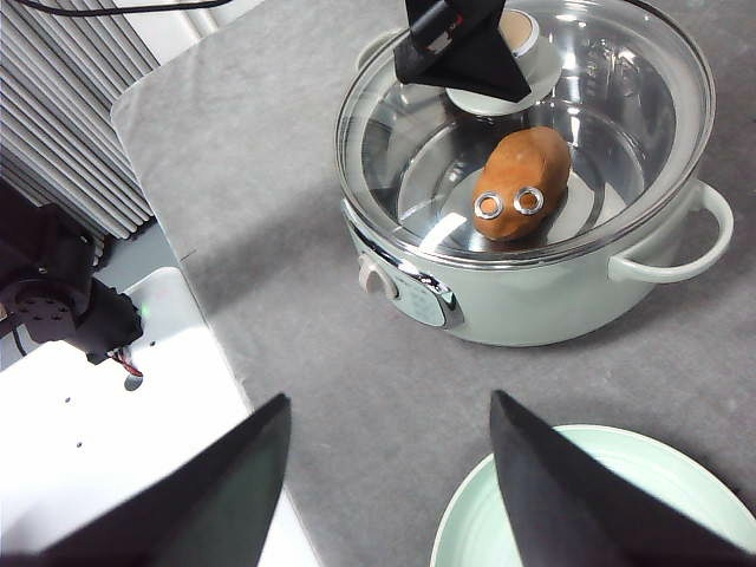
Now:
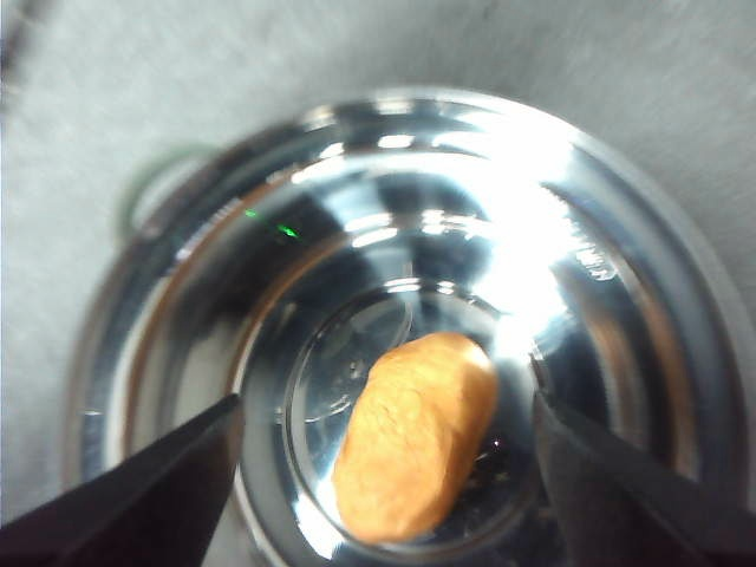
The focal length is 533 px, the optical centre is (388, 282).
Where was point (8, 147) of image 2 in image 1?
[231, 88]
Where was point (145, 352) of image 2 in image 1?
[373, 126]
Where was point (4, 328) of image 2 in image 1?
[224, 188]
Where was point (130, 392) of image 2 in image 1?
[366, 141]
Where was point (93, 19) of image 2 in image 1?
[294, 18]
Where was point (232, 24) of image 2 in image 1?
[392, 20]
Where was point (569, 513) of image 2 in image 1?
on the gripper
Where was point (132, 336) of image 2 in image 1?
[369, 114]
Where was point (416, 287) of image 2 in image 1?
hidden
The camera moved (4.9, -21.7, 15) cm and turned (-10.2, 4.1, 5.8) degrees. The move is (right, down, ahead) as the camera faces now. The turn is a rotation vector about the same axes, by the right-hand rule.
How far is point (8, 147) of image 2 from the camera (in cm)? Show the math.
Match in image 1: (231, 88)
Lens distortion: small
Corrected for the turn = (231, 88) rotated by (10.2, -4.1, -5.8) degrees = (147, -14)
Shift in y = -14 − 147 = -161 px
Pixels from centre = -14 − 282 = -296 px
Depth = (focal length × move down − pixels from centre × move ahead) ÷ shift = (533 × (-21.7) − (-296) × 15) ÷ (-161) = (-11566.1 − (-4440)) ÷ (-161) = -7126.1 ÷ (-161) = 44.3 cm
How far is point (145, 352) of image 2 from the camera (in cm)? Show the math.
Match in image 1: (373, 126)
Lens distortion: small
Corrected for the turn = (373, 126) rotated by (10.2, -4.1, -5.8) degrees = (310, 20)
Shift in y = 20 − 352 = -332 px
Pixels from centre = 20 − 282 = -262 px
Depth = (focal length × move down − pixels from centre × move ahead) ÷ shift = (533 × (-21.7) − (-262) × 15) ÷ (-332) = (-11566.1 − (-3930)) ÷ (-332) = -7636.1 ÷ (-332) = 23.0 cm
